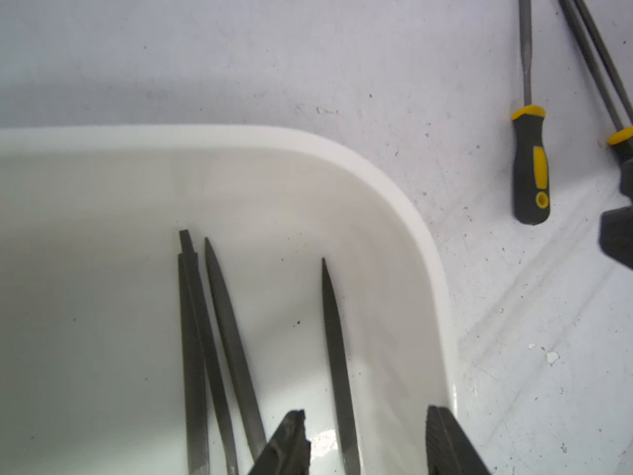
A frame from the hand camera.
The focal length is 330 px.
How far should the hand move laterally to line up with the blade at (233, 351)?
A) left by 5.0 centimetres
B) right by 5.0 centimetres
A
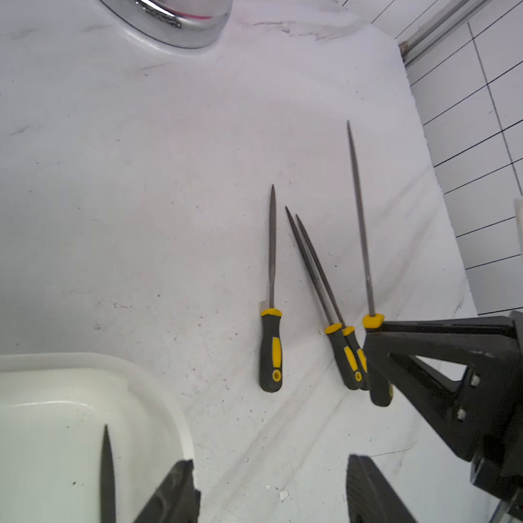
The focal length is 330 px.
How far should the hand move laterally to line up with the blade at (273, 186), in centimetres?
right by 1.0 centimetres
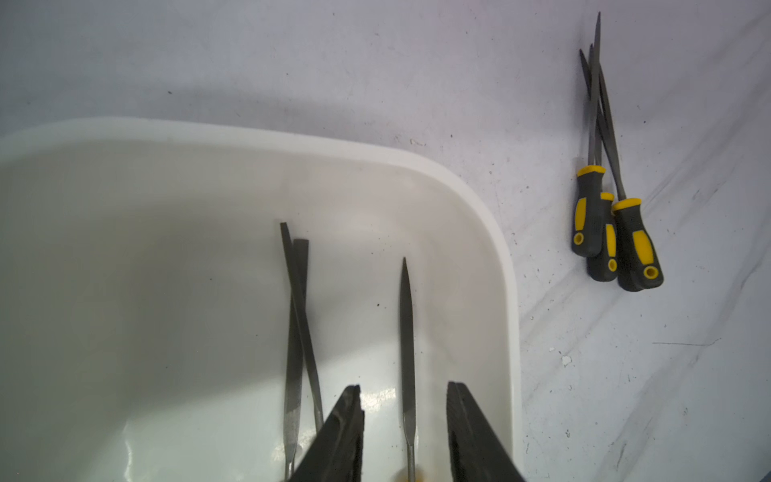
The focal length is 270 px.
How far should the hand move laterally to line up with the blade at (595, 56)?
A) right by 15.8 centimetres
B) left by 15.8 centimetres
A
